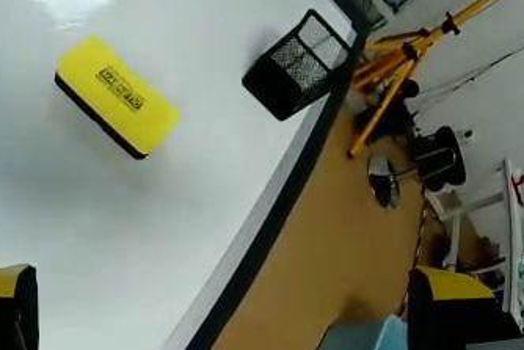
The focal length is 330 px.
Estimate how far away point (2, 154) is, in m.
0.211
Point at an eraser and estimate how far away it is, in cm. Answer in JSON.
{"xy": [118, 96], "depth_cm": 25.8}
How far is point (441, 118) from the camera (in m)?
2.295
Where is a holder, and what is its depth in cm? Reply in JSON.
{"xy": [302, 65], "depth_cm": 34.0}
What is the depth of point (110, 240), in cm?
23.4
